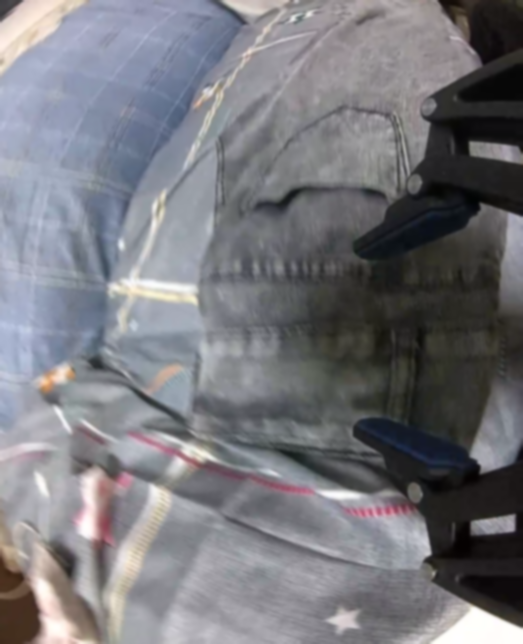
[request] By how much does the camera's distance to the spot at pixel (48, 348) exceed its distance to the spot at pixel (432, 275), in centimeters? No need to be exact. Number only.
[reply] 18
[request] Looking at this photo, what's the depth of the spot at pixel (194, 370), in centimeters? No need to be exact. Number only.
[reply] 25
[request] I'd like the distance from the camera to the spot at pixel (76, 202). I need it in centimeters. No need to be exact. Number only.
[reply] 33
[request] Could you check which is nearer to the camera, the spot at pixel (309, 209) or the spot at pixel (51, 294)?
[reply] spot at pixel (309, 209)
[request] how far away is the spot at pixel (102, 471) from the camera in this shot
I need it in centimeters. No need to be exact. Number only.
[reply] 19
